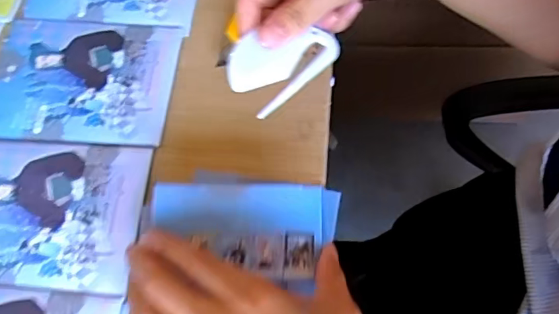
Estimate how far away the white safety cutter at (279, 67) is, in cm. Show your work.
Edges: (235, 92), (315, 27)
Actual size parallel to the image plane ≈ 6.4 cm
Apparent size = √((315 - 235)² + (92 - 27)²) = 103 px
Focal length ≈ 490 px
Distance = focal length · actual size / apparent size = 490 · 6.4 / 103 = 30.4 cm
